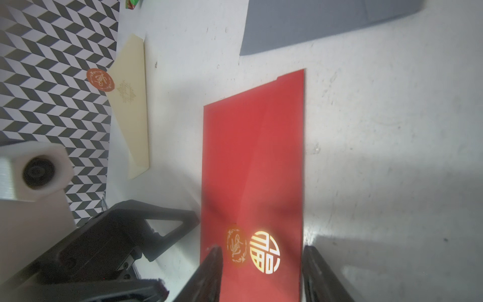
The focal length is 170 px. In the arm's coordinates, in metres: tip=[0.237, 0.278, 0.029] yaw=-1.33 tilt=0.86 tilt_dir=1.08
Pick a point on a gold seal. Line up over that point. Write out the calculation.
Gold seal: at (265, 256)
Where the gripper would land: (273, 242)
Offset right in the image ≈ -0.007 m
Offset up in the image ≈ -0.011 m
Image right, in the arm's axes = (cos(yaw), sin(yaw)) = (cos(-1.33), sin(-1.33)) = (0.238, -0.971)
Image up, in the arm's axes = (-sin(yaw), cos(yaw)) = (0.971, 0.238)
Move = offset right × image right + offset up × image up = -0.007 × (0.238, -0.971) + (-0.011) × (0.971, 0.238) = (-0.012, 0.004) m
New position = tip + move = (0.237, 0.278) + (-0.012, 0.004) = (0.225, 0.282) m
Distance to move = √((-0.012)² + 0.004²) = 0.013 m
Lined up already (within 0.02 m)? 0.013 < 0.02, so yes
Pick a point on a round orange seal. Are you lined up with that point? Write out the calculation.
Round orange seal: at (237, 247)
Where the gripper would land: (273, 242)
Offset right in the image ≈ -0.034 m
Offset up in the image ≈ -0.012 m
Image right, in the arm's axes = (cos(yaw), sin(yaw)) = (cos(-1.33), sin(-1.33)) = (0.238, -0.971)
Image up, in the arm's axes = (-sin(yaw), cos(yaw)) = (0.971, 0.238)
Move = offset right × image right + offset up × image up = -0.034 × (0.238, -0.971) + (-0.012) × (0.971, 0.238) = (-0.020, 0.030) m
New position = tip + move = (0.237, 0.278) + (-0.020, 0.030) = (0.217, 0.308) m
Distance to move = √((-0.020)² + 0.030²) = 0.036 m
Lined up (within 0.02 m)? 0.036 ≥ 0.02, so no
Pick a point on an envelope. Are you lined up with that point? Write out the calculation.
Envelope: at (126, 98)
Where the gripper would land: (273, 242)
Offset right in the image ≈ -0.242 m
Offset up in the image ≈ 0.143 m
Image right, in the arm's axes = (cos(yaw), sin(yaw)) = (cos(-1.33), sin(-1.33)) = (0.238, -0.971)
Image up, in the arm's axes = (-sin(yaw), cos(yaw)) = (0.971, 0.238)
Move = offset right × image right + offset up × image up = -0.242 × (0.238, -0.971) + 0.143 × (0.971, 0.238) = (0.081, 0.269) m
New position = tip + move = (0.237, 0.278) + (0.081, 0.269) = (0.318, 0.547) m
Distance to move = √(0.081² + 0.269²) = 0.281 m
Lined up (within 0.02 m)? 0.281 ≥ 0.02, so no
